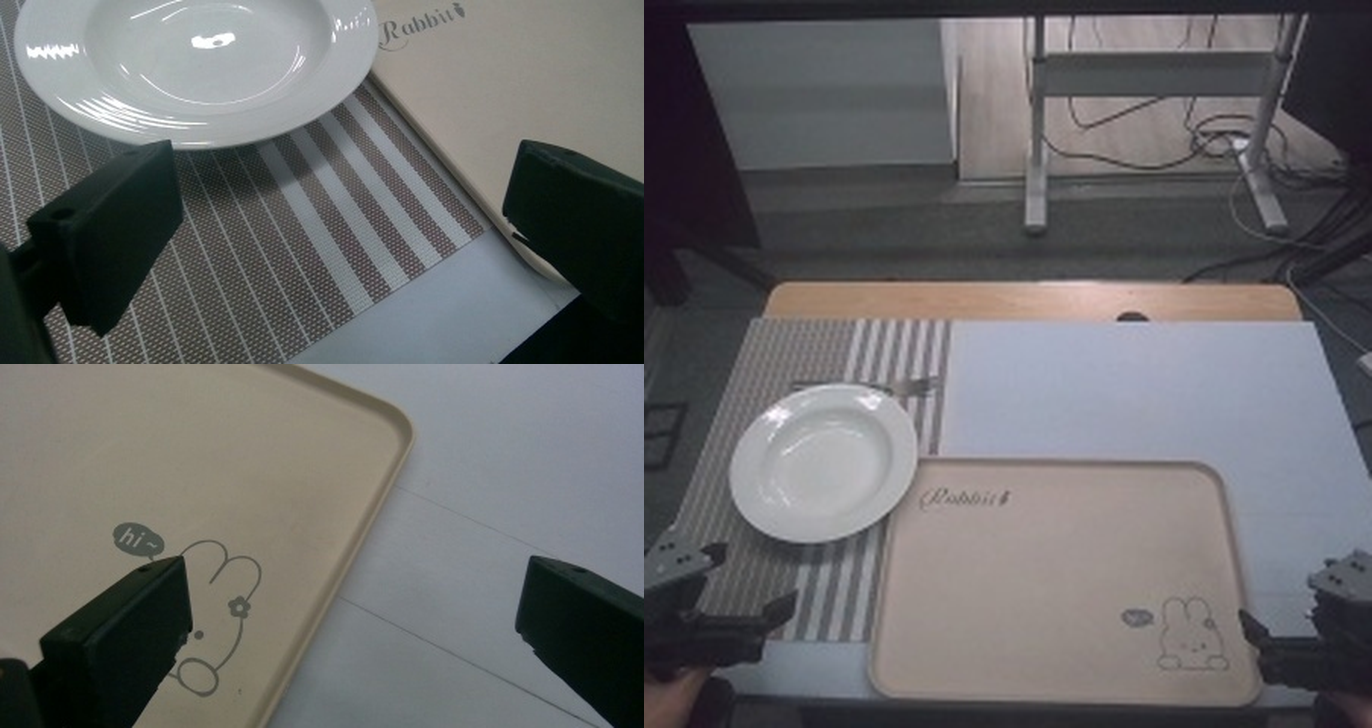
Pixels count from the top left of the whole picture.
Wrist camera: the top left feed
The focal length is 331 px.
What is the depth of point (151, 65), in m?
0.217
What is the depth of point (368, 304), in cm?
16.2
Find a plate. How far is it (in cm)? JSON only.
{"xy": [196, 64], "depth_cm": 22.2}
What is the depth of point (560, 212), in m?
0.075
